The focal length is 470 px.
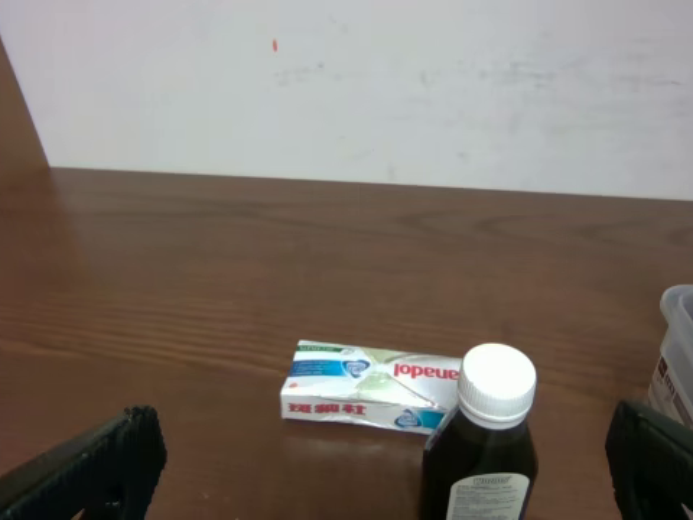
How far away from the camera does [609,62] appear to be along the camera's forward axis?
501 millimetres

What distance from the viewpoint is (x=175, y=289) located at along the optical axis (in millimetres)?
429

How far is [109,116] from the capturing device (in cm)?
65.0

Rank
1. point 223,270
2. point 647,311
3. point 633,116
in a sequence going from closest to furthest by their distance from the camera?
point 647,311, point 223,270, point 633,116

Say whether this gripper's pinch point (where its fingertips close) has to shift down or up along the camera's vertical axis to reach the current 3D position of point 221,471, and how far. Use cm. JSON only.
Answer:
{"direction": "down", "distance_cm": 8.8}

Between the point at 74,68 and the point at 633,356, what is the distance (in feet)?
2.33

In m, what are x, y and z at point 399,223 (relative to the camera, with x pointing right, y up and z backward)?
(0.060, 0.041, -0.528)

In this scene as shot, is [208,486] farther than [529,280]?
No

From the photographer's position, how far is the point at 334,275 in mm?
442

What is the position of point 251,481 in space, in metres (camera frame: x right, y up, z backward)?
(-0.053, -0.125, -0.266)

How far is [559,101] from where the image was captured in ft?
1.75

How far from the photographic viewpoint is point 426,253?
0.47 m

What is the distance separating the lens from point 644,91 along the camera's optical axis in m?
0.51

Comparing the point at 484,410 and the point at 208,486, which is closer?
the point at 484,410

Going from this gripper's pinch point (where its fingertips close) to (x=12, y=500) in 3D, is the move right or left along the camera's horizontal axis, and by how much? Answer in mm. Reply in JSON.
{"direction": "left", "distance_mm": 47}

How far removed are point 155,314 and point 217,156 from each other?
12.32 inches

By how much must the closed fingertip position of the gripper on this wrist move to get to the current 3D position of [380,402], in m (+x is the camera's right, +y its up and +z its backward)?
(0.016, -0.050, -0.182)

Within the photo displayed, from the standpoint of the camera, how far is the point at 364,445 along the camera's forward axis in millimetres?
283

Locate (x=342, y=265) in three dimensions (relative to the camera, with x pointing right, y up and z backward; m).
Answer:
(-0.003, -0.005, -0.457)

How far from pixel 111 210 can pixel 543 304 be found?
1.622ft

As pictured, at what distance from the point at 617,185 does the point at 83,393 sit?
23.70 inches

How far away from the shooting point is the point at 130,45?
1.954 ft

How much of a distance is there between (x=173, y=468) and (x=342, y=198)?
383 millimetres

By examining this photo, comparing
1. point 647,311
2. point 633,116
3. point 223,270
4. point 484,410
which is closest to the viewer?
point 484,410

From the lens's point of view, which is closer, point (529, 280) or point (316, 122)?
point (529, 280)

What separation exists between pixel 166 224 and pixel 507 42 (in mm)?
433

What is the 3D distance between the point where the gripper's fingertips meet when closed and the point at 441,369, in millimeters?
206
